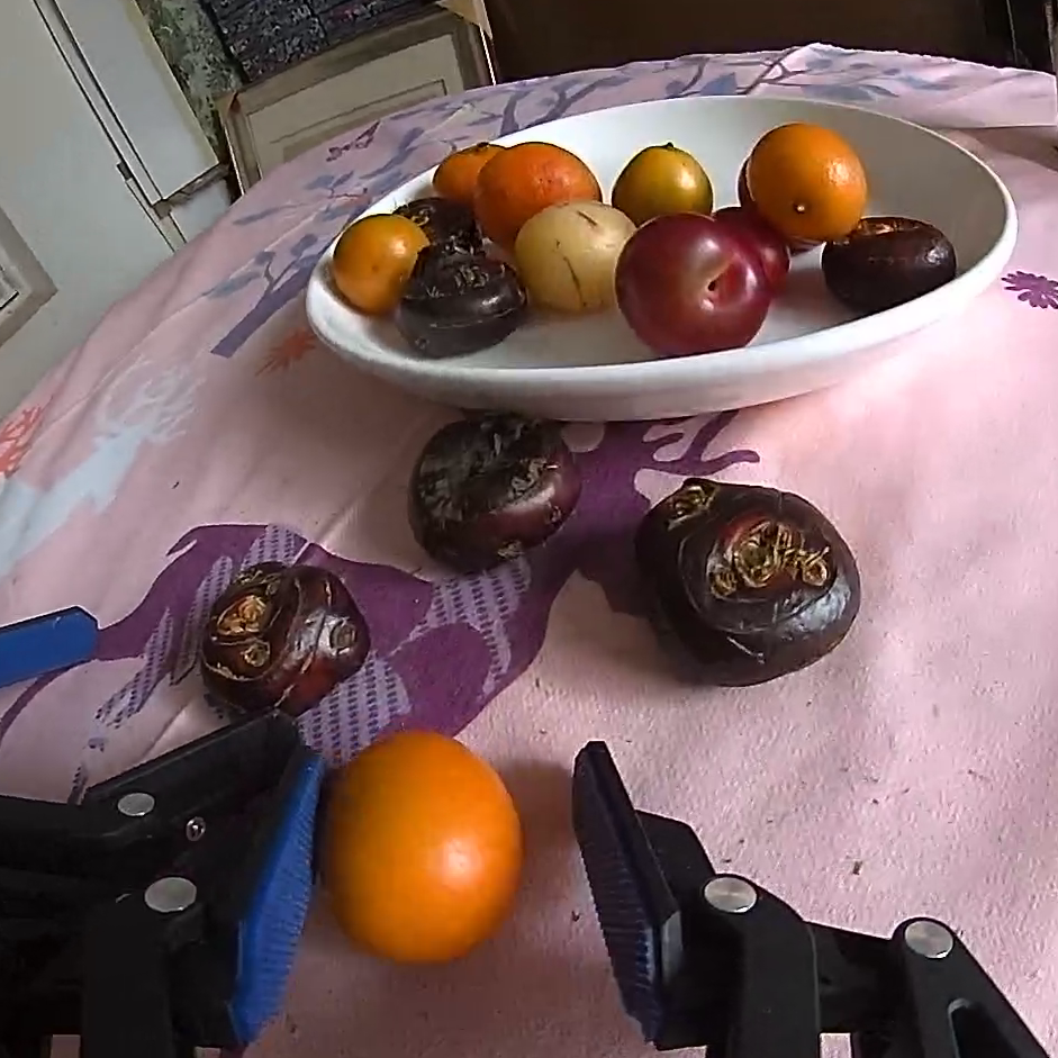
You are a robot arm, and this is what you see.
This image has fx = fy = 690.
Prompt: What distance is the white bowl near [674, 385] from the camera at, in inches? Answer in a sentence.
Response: Seen from the camera, the white bowl near [674, 385] lies at a depth of 5 in.

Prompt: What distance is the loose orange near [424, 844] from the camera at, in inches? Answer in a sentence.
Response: Seen from the camera, the loose orange near [424, 844] lies at a depth of 4 in.

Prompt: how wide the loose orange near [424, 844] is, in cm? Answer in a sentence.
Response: The estimated width of the loose orange near [424, 844] is 3 cm.

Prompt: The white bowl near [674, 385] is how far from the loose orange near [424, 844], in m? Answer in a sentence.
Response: The segment joining the loose orange near [424, 844] and the white bowl near [674, 385] has a length of 0.10 m.

